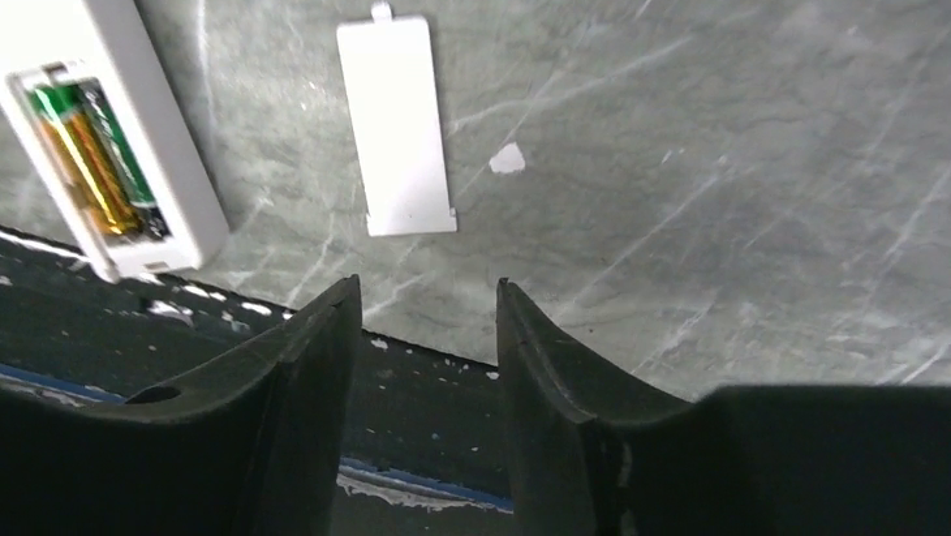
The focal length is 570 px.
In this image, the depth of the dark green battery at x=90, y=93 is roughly 5.5 inches.
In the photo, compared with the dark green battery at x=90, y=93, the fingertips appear lower.
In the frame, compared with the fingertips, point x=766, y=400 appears lower.
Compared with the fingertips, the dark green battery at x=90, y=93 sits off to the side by 3.3 inches to the left.
